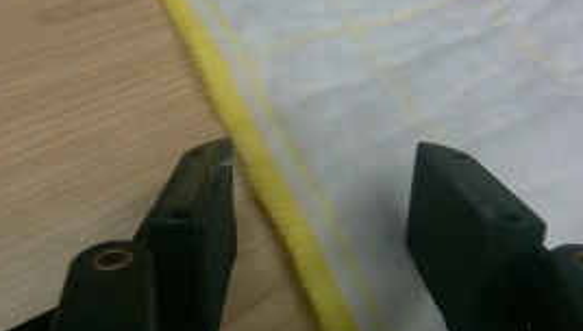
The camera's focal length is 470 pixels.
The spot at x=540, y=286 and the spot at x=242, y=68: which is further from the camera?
My answer is the spot at x=242, y=68.
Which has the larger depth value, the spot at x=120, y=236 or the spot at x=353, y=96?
Probably the spot at x=353, y=96.
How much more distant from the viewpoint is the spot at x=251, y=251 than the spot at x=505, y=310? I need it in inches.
Something like 1.4 inches.
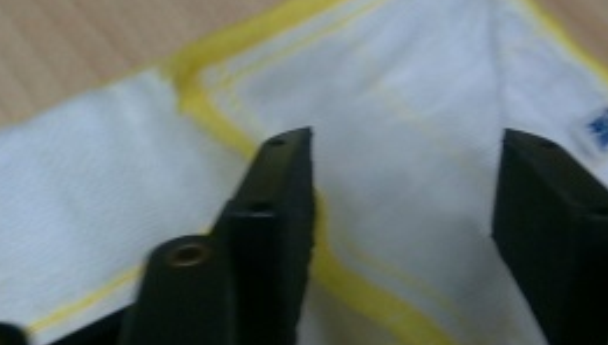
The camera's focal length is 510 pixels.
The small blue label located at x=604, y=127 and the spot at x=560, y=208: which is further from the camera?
My answer is the small blue label located at x=604, y=127.
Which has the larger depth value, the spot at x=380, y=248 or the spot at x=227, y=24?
Probably the spot at x=227, y=24.
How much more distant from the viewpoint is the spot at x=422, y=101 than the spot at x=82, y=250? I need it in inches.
Something like 1.4 inches.
